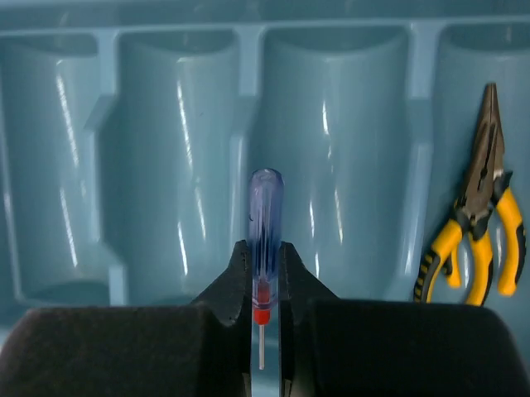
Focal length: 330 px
After rotating the image a quarter turn to the left, would the yellow-handled pliers at x=486, y=182 sit above or below the matching screwdriver at x=263, y=241?
1) above
2) below
Answer: 1
Suppose a toss meant for the matching screwdriver at x=263, y=241 hit the yellow-handled pliers at x=486, y=182 instead. Did it go wide to the left or right of the target, as seen by the camera?
1) left
2) right
Answer: 2
A time-of-flight sensor at the camera times light round trips. Which gives the longer round trip: the matching screwdriver at x=263, y=241 or the yellow-handled pliers at x=486, y=182?
1) the matching screwdriver
2) the yellow-handled pliers
Answer: 2
